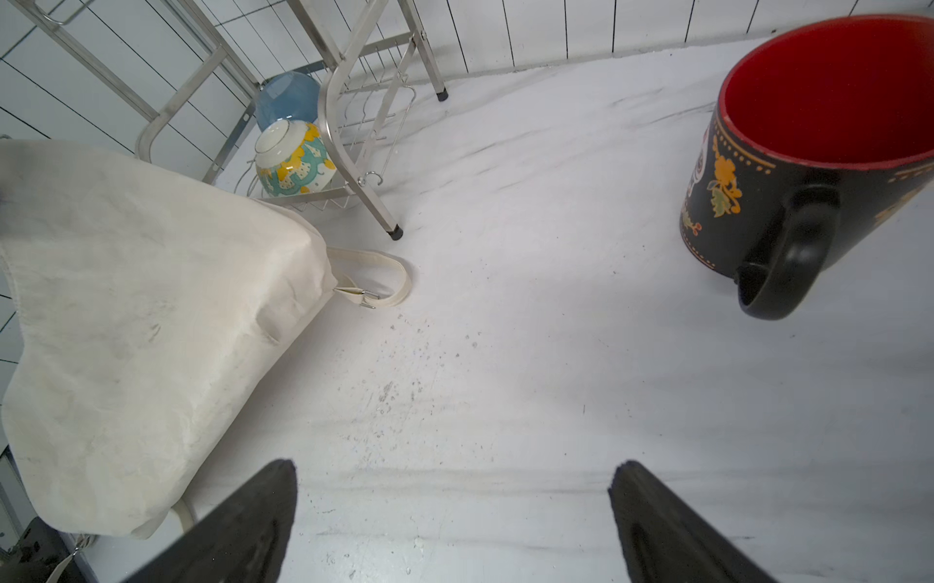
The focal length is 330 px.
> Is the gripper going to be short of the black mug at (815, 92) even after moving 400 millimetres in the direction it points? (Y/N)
N
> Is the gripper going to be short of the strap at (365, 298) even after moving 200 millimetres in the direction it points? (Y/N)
Y
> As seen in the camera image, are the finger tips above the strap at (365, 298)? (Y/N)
N
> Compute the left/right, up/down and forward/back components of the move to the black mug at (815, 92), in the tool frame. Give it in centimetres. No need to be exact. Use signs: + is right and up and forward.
[22, 10, 17]
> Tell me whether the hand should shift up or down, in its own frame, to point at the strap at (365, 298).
down
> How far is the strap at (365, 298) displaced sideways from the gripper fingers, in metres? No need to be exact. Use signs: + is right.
-0.10
